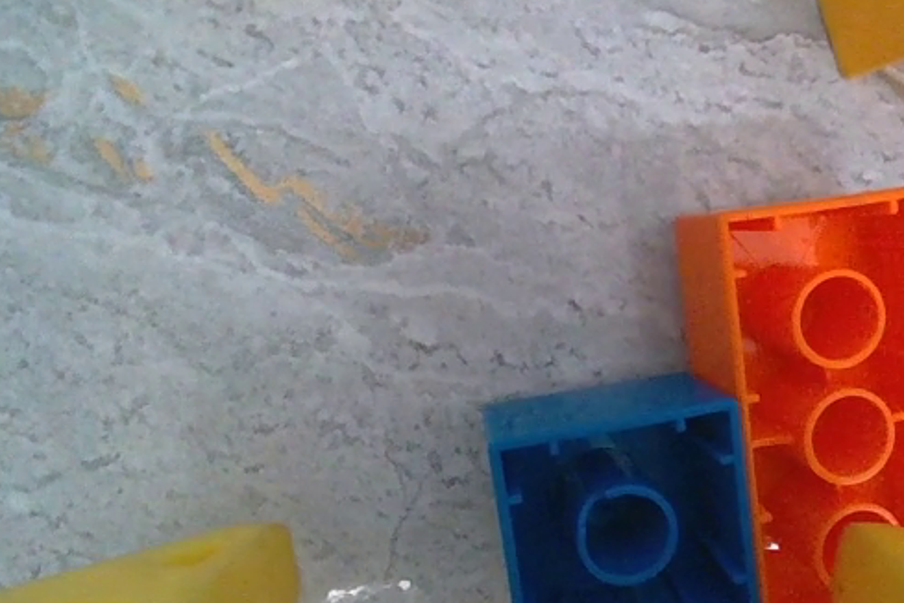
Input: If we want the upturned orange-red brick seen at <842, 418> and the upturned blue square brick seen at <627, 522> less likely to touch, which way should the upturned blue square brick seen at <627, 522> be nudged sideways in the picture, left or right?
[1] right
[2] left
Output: 2
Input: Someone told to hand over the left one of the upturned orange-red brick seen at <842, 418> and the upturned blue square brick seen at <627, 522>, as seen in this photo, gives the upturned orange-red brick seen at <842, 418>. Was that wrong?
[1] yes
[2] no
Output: 1
